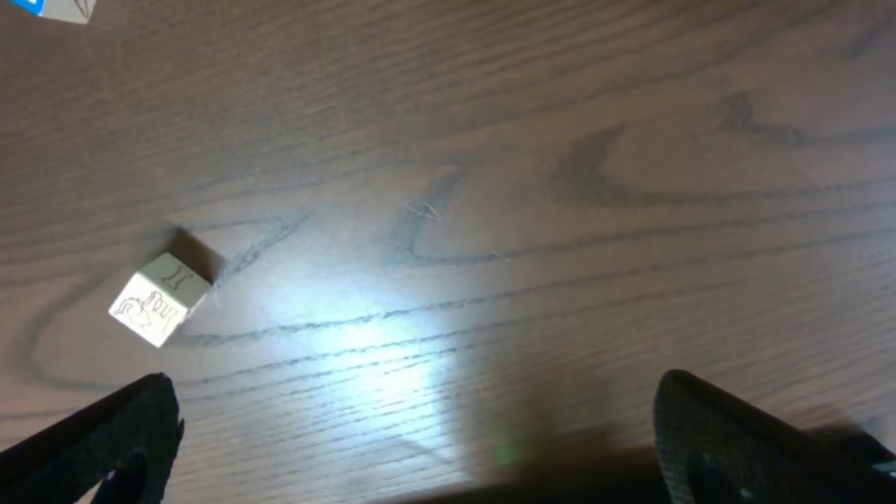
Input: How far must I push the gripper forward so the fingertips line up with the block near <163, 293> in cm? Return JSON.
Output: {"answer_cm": 12.8}
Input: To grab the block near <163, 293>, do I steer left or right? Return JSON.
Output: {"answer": "left"}
